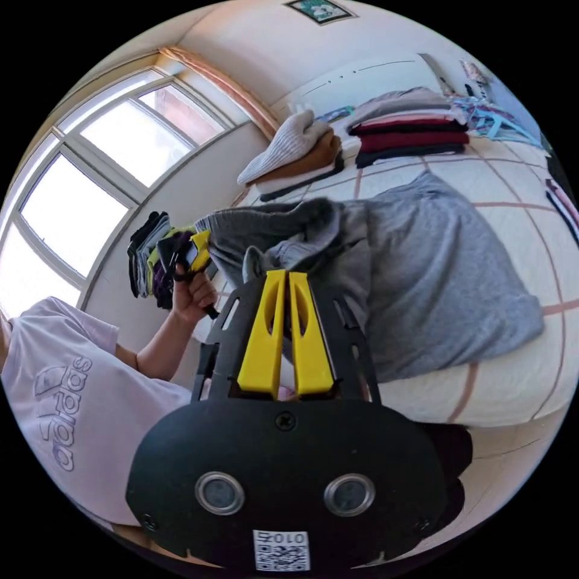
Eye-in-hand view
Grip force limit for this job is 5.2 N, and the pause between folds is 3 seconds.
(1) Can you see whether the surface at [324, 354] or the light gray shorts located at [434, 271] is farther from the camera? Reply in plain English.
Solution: Of the surface at [324, 354] and the light gray shorts located at [434, 271], the more remote from the camera is the light gray shorts located at [434, 271].
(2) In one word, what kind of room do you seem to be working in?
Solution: Bedroom
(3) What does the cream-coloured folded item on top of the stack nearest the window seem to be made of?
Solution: It seems to be made of ribbed knitted fabric.
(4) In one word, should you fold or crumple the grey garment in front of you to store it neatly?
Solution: Fold
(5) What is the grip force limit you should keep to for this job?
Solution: 5.2 N
